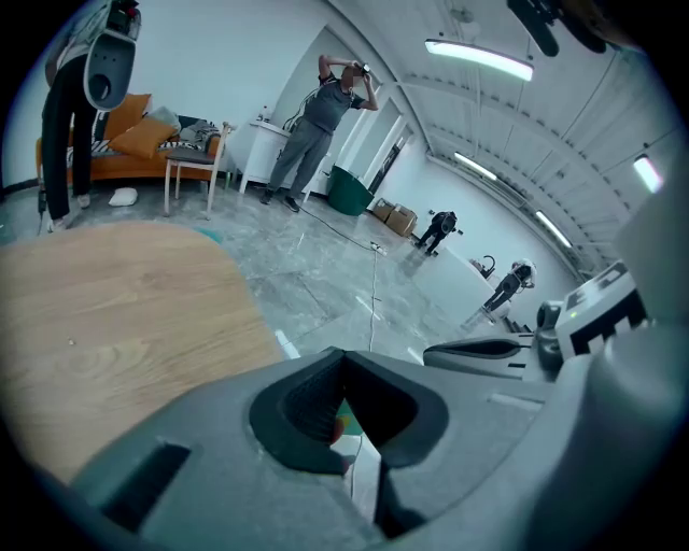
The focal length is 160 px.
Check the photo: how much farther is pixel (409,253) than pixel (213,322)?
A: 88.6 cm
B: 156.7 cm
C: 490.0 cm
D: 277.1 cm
D: 277.1 cm
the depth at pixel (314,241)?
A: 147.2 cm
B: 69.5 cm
A: 147.2 cm
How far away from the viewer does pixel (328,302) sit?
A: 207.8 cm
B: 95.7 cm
B: 95.7 cm
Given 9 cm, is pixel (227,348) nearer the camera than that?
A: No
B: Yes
A: No
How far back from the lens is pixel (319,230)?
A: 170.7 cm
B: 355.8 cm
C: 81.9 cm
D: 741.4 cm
A: 170.7 cm
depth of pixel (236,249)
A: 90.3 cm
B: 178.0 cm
A: 90.3 cm
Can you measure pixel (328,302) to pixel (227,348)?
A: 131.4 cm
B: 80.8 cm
B: 80.8 cm
